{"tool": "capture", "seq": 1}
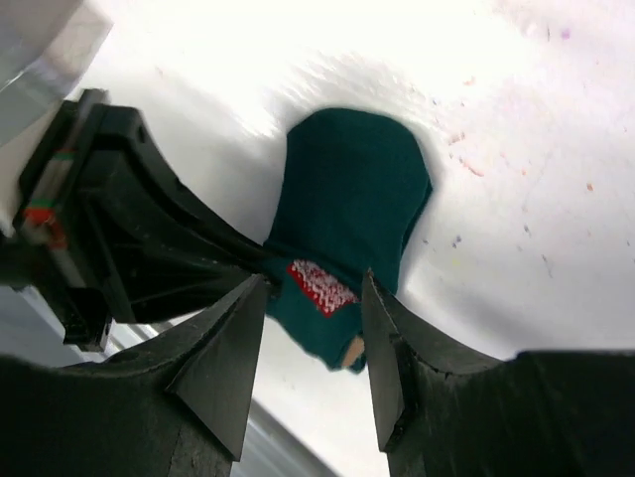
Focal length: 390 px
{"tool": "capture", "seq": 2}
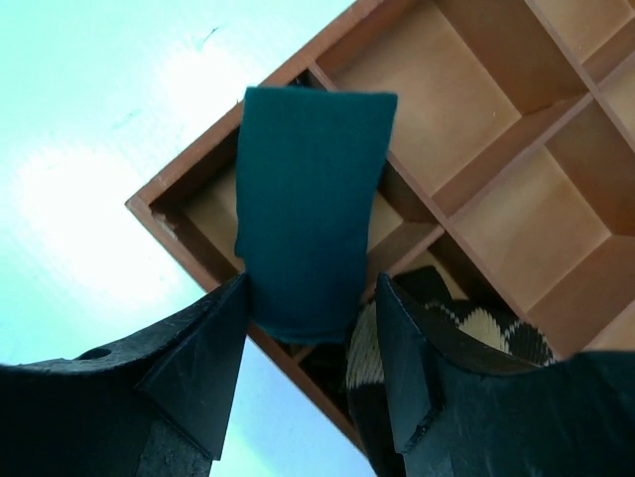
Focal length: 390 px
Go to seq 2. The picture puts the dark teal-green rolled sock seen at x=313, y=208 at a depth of 0.13m.
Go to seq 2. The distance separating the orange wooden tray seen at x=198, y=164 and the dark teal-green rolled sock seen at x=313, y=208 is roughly 0.05m.
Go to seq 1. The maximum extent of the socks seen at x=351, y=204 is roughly 0.13m.
